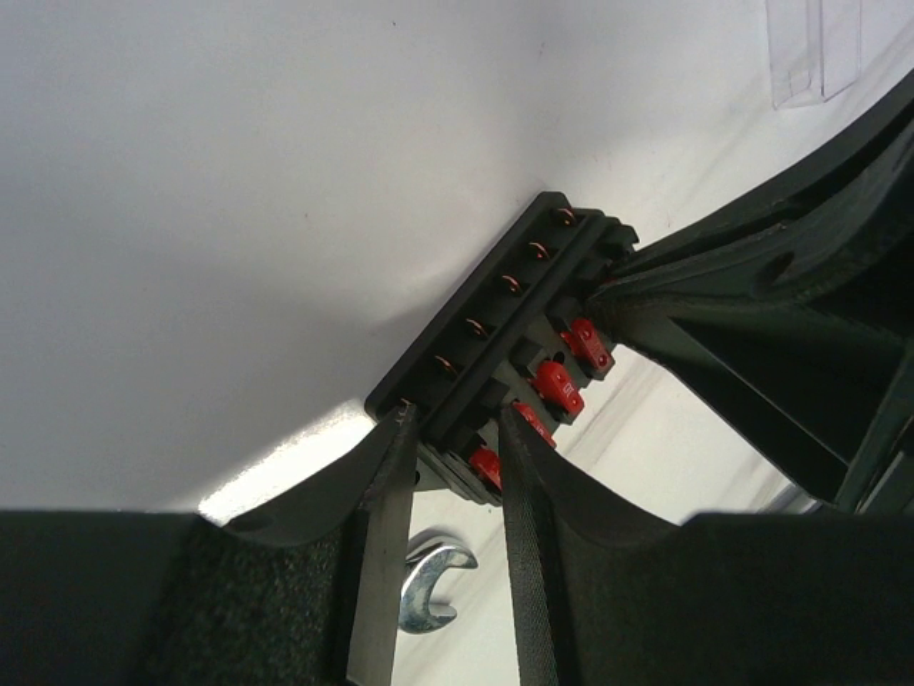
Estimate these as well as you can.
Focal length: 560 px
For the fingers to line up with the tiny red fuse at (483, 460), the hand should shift 1.3 centimetres right.
